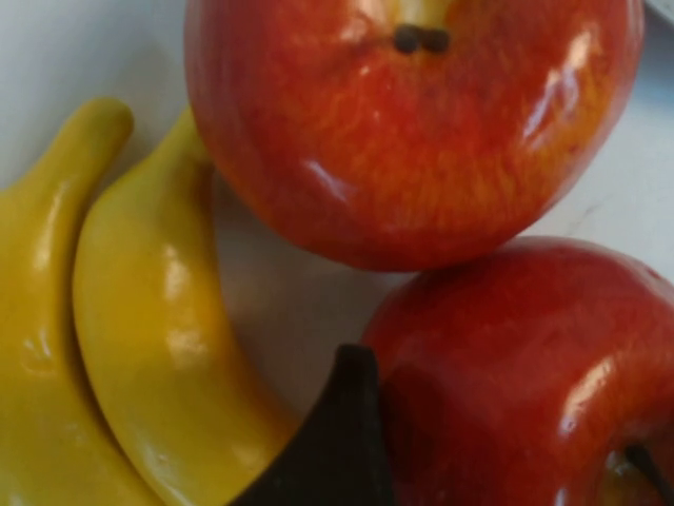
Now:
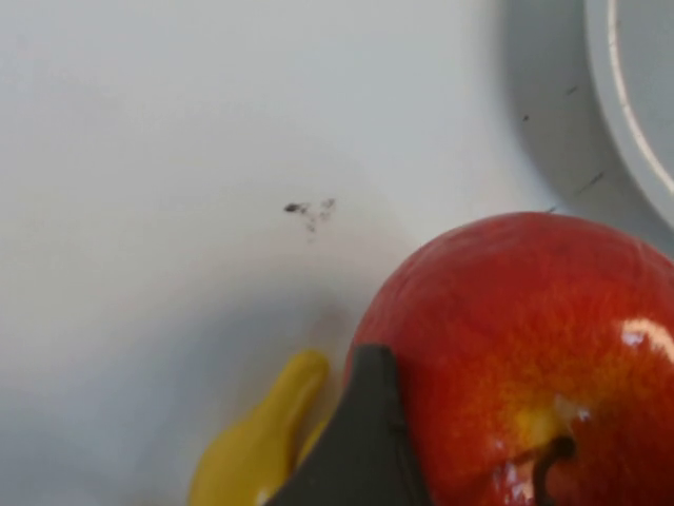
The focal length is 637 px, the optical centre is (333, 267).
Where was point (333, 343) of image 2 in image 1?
[167, 86]
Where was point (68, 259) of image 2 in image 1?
out of view
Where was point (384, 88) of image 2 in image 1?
out of view
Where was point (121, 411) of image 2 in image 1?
out of view
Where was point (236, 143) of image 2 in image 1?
out of view
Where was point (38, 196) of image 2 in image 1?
out of view
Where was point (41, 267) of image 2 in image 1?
out of view
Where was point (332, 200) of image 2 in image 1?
out of view
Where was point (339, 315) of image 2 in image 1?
[175, 49]
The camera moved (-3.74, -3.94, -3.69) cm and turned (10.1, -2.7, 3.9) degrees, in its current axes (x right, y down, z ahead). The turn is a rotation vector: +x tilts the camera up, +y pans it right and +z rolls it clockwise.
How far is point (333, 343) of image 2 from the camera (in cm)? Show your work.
Same point in image 1: (167, 86)
Lens distortion: small
With the camera's turn undone = (167, 86) rotated by (-10.1, 2.7, -3.9) degrees = (196, 214)
Disparity in x = 196 − 333 = -137 px
Pixels from centre = 196 − 333 = -137 px
Depth = (focal length × move right − pixels from centre × move ahead) / disparity = (637 × (-3.74) − (-137) × (-3.69)) / (-137) = (-2382.38 − 505.53) / (-137) = -2887.91 / (-137) = 21.1 cm
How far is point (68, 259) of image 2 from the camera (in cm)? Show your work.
Same point in image 1: out of view, so can't triangulate
Depth ≈ 21.6 cm
